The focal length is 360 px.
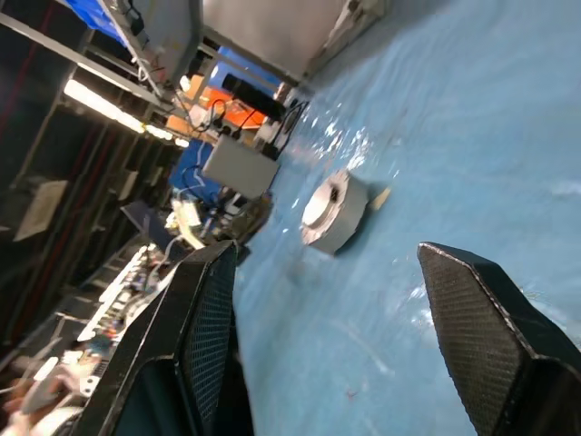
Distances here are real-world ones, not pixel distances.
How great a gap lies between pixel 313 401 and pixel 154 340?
277 mm

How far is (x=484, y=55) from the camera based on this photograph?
310 millimetres

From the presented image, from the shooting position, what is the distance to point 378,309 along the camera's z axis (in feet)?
0.917

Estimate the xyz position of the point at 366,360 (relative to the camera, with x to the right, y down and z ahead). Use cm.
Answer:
(5.8, 10.4, 26.4)

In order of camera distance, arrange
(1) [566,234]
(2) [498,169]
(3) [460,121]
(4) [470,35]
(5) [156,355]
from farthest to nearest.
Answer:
(4) [470,35] > (3) [460,121] > (2) [498,169] > (1) [566,234] > (5) [156,355]

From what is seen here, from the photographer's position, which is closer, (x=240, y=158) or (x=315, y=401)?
(x=315, y=401)

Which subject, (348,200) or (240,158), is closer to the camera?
(348,200)

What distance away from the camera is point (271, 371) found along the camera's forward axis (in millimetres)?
405

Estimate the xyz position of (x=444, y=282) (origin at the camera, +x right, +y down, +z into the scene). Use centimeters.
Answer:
(3.9, 1.6, 9.0)

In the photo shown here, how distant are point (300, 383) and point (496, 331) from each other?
300mm

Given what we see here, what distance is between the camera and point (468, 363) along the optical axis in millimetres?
77

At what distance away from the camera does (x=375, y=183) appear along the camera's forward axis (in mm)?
387

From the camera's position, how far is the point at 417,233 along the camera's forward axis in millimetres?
279

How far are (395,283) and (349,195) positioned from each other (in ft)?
0.387

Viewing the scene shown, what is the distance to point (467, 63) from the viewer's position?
12.98 inches

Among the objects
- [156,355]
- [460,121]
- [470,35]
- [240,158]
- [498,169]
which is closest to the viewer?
[156,355]

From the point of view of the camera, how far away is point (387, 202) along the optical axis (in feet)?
1.131

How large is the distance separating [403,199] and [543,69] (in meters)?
0.136

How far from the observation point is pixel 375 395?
0.239 meters

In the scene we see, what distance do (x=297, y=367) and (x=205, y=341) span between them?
0.309 metres

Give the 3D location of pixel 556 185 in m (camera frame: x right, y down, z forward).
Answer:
(0.143, -0.018, 0.189)

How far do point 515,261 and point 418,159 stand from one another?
159mm

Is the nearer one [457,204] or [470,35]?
[457,204]
